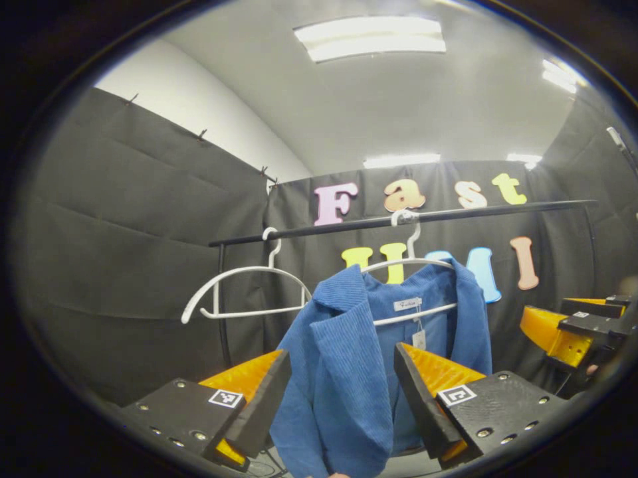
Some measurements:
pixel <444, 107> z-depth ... 1.7m
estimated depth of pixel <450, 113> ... 1.7m
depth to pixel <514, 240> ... 0.7m
